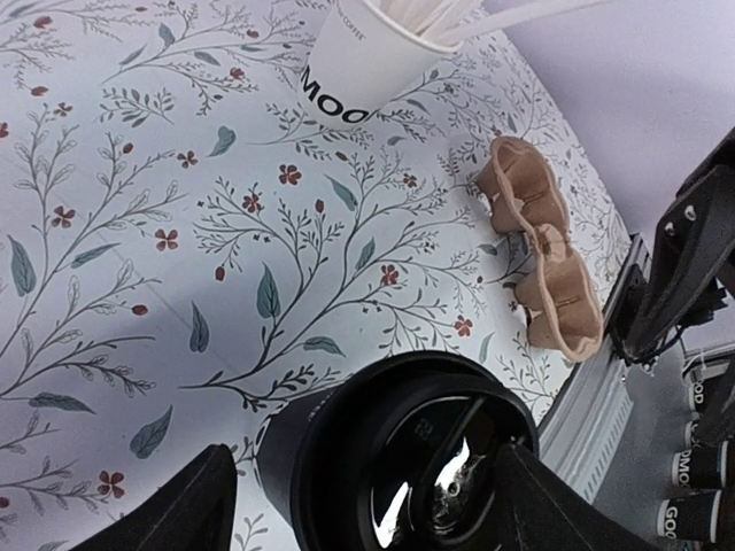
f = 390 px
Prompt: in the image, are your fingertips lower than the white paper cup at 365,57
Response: Yes.

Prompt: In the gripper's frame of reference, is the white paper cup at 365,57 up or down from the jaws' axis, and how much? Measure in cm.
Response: Up: 11.1 cm.

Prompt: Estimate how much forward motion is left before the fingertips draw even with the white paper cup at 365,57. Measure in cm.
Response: 18.4 cm.

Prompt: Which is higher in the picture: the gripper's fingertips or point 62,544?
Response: The gripper's fingertips.

